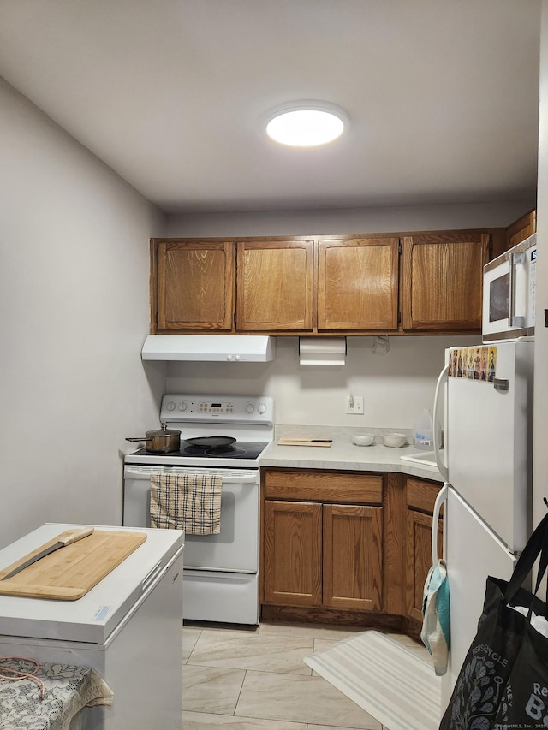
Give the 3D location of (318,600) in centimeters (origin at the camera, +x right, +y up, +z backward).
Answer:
(25, -134, -278)

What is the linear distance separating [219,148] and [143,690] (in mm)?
2193

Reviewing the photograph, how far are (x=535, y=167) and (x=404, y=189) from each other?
2.24ft

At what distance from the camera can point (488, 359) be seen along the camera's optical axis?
137cm

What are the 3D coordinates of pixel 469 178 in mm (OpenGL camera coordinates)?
(1078, 1029, -2697)

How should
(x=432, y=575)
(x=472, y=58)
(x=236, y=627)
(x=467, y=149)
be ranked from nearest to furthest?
(x=472, y=58) < (x=432, y=575) < (x=467, y=149) < (x=236, y=627)

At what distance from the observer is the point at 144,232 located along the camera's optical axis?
120 inches

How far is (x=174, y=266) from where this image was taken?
10.4 feet

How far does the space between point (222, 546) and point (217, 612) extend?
1.24 feet

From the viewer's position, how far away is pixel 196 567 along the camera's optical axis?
278 cm

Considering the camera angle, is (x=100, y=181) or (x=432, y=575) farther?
(x=100, y=181)

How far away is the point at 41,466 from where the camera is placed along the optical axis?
2000mm

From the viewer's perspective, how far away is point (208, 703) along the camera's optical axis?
216 centimetres

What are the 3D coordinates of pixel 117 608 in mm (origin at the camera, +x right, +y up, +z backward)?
(-423, -661, -1326)

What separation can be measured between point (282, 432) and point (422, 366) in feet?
3.45

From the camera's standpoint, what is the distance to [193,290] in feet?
10.3

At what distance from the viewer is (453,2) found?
53.4 inches

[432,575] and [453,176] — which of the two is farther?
[453,176]

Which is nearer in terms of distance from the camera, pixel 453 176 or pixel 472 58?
pixel 472 58

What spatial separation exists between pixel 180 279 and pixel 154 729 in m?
2.36

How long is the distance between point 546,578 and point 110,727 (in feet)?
3.74

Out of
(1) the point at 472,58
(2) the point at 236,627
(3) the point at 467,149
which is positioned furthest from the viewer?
(2) the point at 236,627

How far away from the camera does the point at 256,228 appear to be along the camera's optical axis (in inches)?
133
